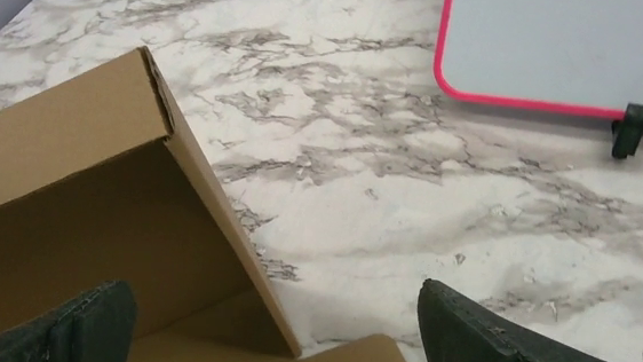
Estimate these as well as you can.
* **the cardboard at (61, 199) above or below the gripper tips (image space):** above
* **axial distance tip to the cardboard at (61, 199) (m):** 0.07
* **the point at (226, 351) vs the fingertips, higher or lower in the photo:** lower
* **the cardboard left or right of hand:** left
